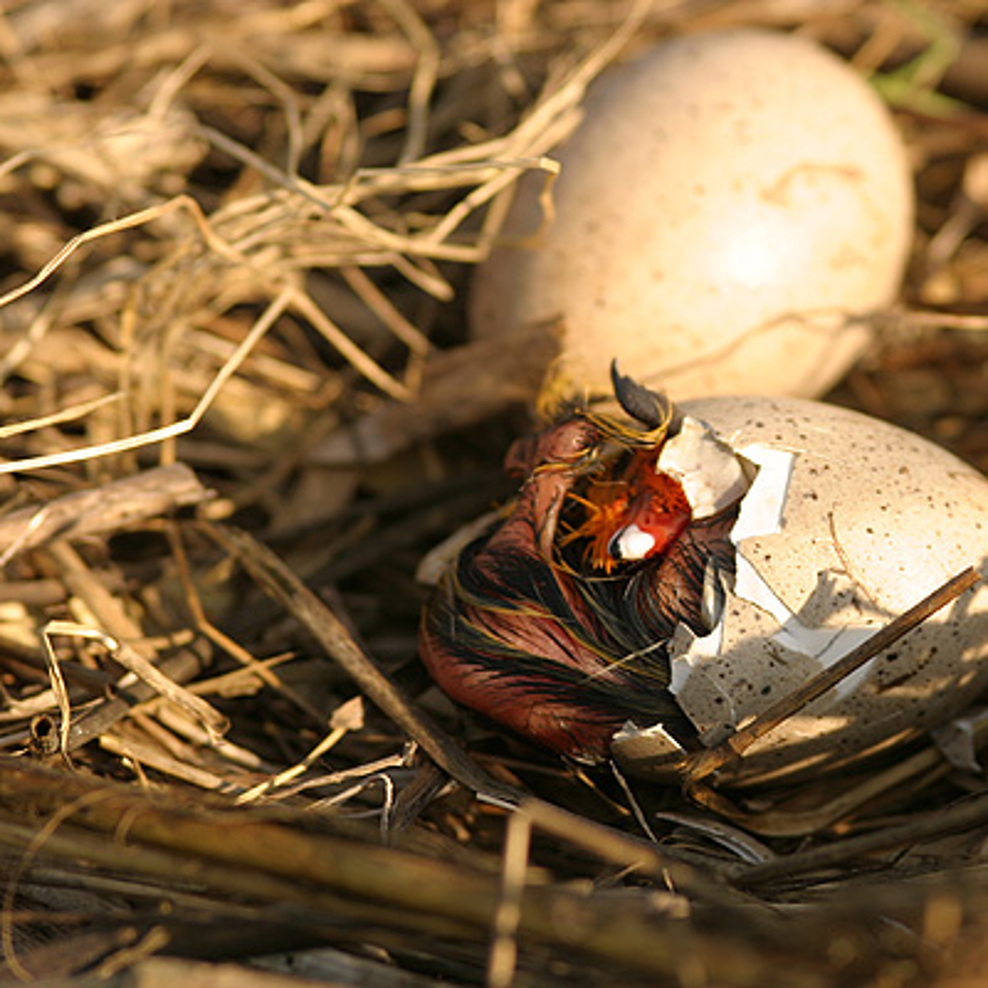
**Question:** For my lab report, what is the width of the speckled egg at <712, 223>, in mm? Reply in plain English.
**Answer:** roughly 35 mm

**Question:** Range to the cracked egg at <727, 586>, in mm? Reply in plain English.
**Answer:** Around 141 mm.

